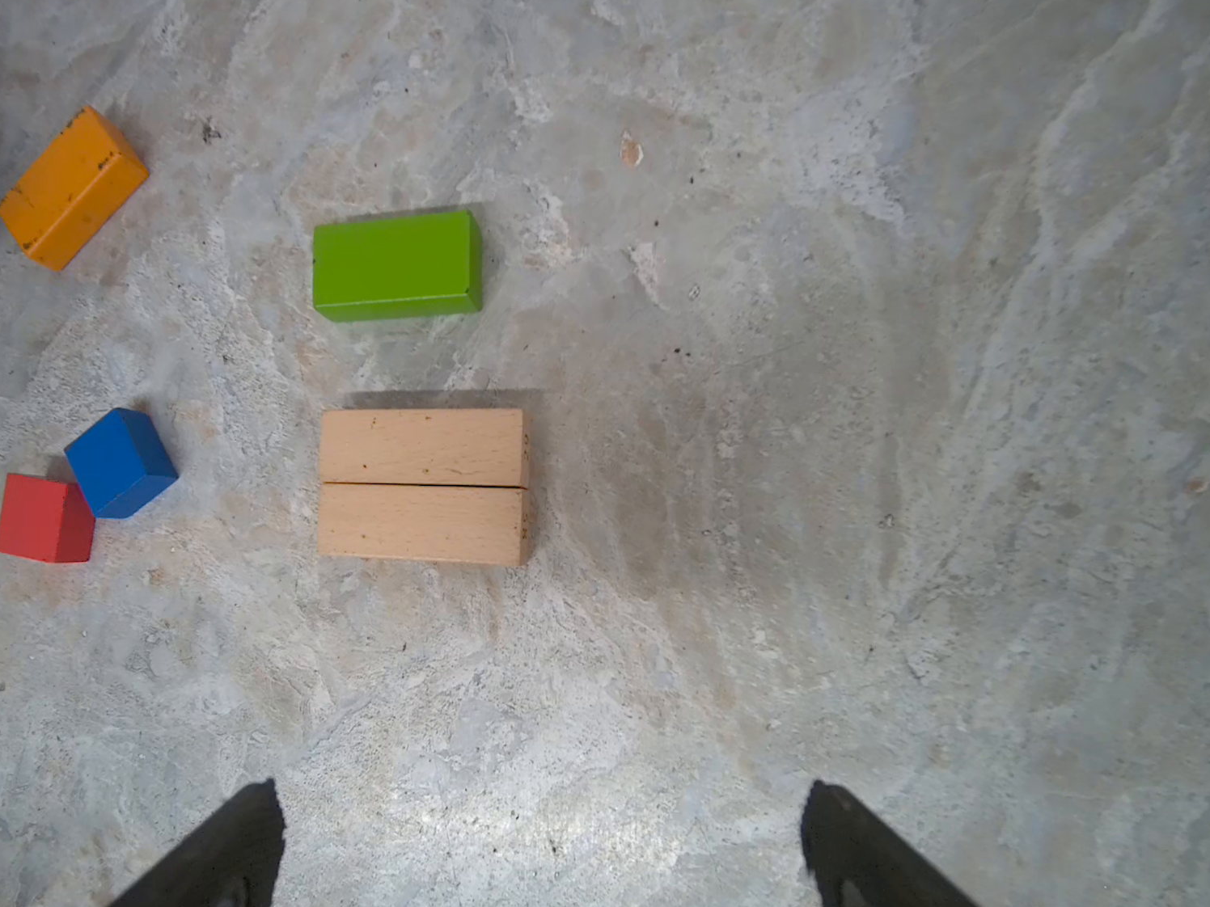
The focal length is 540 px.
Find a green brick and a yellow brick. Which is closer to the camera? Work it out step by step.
Green brick: at (391, 268), depth ≈ 19.5 cm
Yellow brick: at (89, 174), depth ≈ 22.1 cm
Comparison: 19.5 < 22.1
Closer: green brick
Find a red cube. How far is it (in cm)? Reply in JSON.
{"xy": [45, 514], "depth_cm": 21.7}
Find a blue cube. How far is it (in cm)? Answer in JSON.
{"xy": [121, 463], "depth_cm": 21.1}
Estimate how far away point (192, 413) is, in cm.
22.4
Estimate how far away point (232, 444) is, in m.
0.220
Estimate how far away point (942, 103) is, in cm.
17.9
